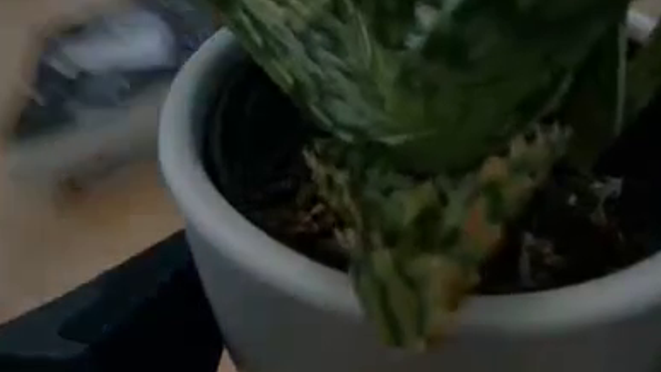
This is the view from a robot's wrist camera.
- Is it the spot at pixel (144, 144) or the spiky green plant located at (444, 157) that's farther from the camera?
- the spot at pixel (144, 144)
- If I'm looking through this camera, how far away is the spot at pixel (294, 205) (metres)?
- 0.073 m
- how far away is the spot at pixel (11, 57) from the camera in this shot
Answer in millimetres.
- 433 mm
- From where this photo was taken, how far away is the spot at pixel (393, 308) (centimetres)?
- 5.1 cm
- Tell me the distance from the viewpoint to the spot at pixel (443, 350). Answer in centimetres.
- 5.3 cm
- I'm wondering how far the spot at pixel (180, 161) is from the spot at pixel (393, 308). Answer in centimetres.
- 2.9 cm
